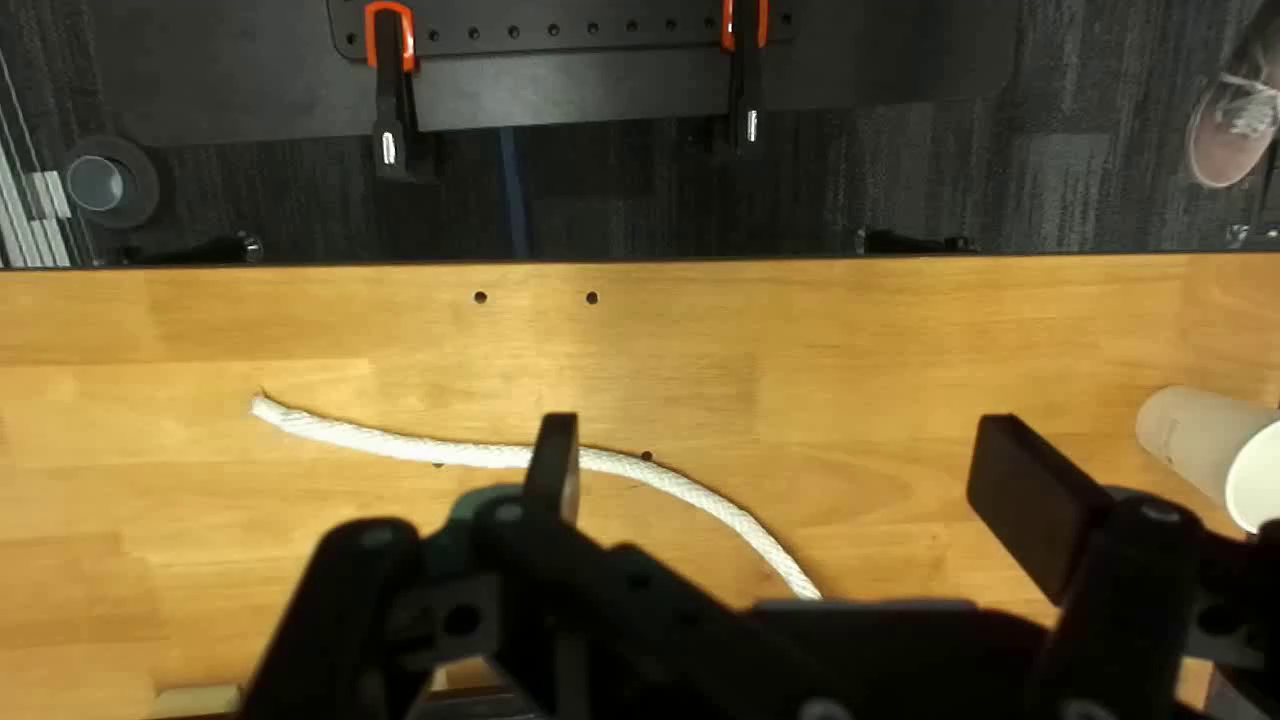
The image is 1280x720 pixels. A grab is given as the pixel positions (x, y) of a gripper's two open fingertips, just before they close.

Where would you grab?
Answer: [[702, 518], [728, 483]]

